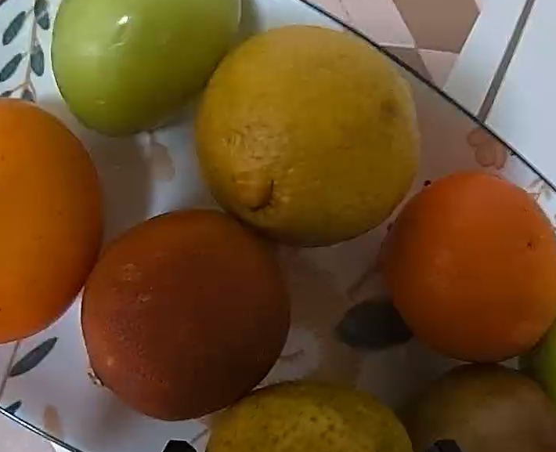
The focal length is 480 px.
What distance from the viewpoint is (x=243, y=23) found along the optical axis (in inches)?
6.05

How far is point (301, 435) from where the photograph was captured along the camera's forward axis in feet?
0.310

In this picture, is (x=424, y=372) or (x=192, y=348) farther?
(x=424, y=372)

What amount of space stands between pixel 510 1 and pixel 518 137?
8.0 cm

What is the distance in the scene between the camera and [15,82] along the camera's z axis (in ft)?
0.459

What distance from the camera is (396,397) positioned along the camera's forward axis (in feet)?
0.540

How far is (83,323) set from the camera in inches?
4.21

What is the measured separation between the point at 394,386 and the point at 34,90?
165mm

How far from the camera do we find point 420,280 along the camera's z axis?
0.134 m

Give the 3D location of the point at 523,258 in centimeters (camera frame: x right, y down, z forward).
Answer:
(7.2, 0.7, 12.8)

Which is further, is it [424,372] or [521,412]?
[424,372]

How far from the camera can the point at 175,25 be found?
0.368 feet

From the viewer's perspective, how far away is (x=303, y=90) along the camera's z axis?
0.349 ft

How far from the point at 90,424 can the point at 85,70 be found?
0.099 meters

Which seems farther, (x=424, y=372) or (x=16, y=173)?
(x=424, y=372)

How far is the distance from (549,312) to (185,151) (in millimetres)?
128

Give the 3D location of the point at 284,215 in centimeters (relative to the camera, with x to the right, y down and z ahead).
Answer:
(0.2, -0.2, 11.6)
